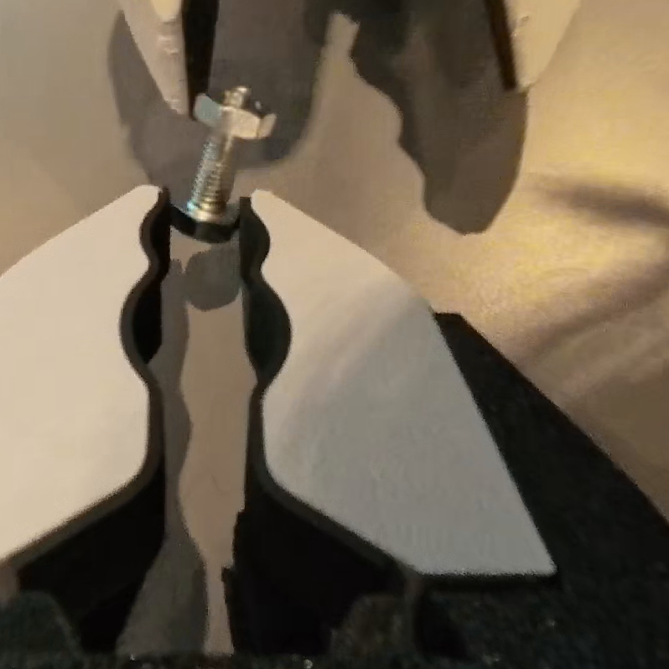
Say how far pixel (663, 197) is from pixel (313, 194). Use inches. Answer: The actual distance between pixel (663, 197) and pixel (313, 194) is close to 2.7 inches.
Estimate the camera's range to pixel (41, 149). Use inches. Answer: Pixel (41, 149) sits 6.7 inches from the camera.
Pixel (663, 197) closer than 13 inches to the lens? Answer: yes
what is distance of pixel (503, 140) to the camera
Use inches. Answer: Pixel (503, 140) is at a depth of 6.0 inches.
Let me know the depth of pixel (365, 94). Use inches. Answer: From the viewpoint of this photo, pixel (365, 94) is 6.3 inches away.
